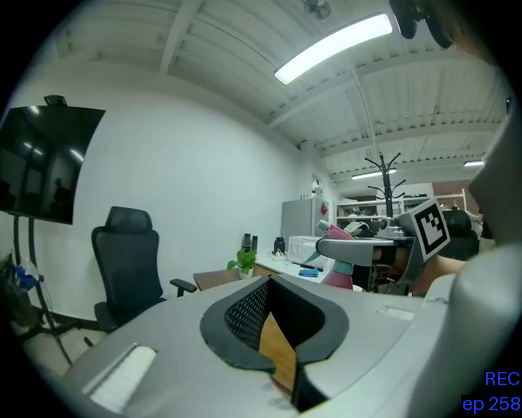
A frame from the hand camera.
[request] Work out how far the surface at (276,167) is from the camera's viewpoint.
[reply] About 1.81 m
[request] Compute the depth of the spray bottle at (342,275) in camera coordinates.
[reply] About 0.15 m
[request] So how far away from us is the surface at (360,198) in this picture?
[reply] About 3.48 m
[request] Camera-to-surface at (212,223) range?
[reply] About 1.16 m
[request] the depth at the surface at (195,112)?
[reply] About 1.02 m
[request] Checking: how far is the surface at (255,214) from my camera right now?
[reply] About 1.52 m
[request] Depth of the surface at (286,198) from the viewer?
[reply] About 1.93 m
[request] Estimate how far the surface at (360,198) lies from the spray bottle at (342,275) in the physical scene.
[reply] About 4.62 m
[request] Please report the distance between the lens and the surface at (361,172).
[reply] About 2.89 m
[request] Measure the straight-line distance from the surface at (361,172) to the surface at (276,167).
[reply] About 2.84 m
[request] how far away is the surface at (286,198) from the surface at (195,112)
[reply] About 1.67 m
